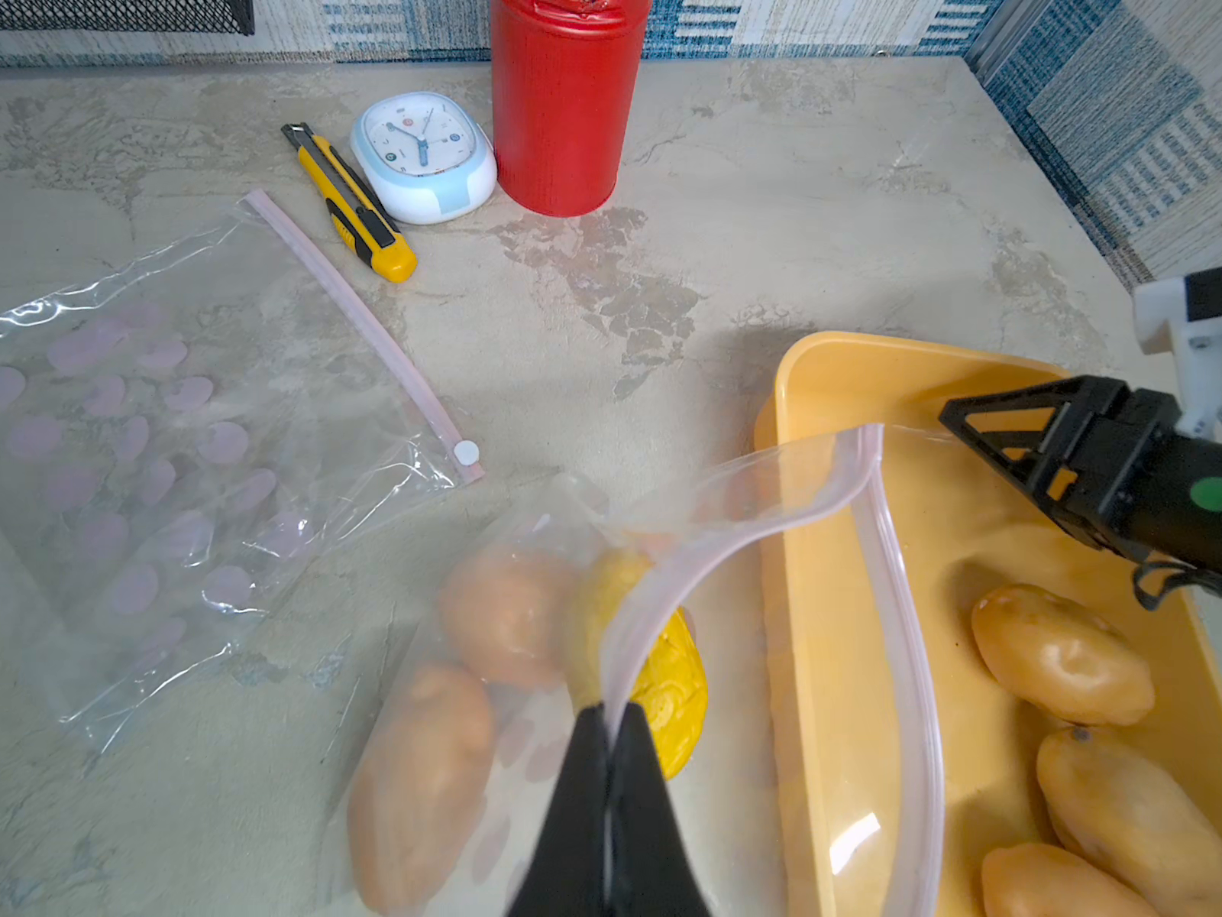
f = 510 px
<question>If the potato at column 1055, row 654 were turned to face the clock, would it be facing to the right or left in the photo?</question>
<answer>left</answer>
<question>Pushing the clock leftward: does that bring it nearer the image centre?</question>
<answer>no</answer>
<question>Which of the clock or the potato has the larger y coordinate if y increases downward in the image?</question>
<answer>the potato</answer>
